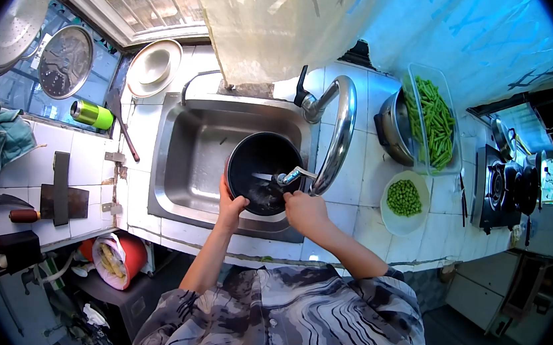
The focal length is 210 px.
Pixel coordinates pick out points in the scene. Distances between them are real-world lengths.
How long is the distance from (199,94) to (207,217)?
0.384 meters

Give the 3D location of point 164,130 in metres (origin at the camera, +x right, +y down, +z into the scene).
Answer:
(-0.355, -0.133, 0.571)

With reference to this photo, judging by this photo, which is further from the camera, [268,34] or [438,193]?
[438,193]

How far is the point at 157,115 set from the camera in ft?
1.883

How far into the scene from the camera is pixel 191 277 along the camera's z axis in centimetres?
36.3

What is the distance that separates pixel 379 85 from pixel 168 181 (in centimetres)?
79.3

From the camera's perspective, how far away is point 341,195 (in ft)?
1.958

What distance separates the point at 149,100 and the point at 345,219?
0.757 meters

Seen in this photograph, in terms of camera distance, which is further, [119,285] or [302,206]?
[119,285]

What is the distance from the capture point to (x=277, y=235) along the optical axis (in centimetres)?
57.4

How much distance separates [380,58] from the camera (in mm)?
456

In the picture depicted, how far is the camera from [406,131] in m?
0.571

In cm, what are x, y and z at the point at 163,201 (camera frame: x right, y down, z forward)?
(-35.2, 9.1, 56.6)

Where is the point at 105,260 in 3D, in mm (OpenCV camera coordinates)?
(-734, 380, 585)

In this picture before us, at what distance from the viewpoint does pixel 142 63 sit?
0.500m

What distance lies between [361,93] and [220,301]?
2.225 ft

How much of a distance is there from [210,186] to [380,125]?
64.7 centimetres

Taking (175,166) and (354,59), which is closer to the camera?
(354,59)

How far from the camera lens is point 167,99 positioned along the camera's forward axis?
57.4 centimetres

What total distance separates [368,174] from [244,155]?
0.378 metres

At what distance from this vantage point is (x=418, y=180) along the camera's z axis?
20.63 inches
